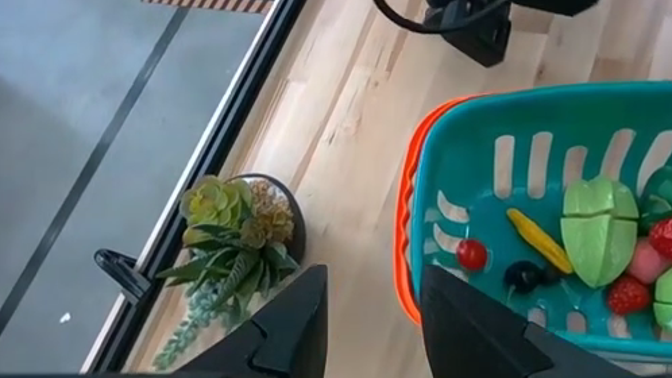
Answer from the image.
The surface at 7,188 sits 1.89 metres from the camera.
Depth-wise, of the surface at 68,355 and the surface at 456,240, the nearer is the surface at 456,240.
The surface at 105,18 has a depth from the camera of 2.17 metres.
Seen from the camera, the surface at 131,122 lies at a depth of 1.81 metres.
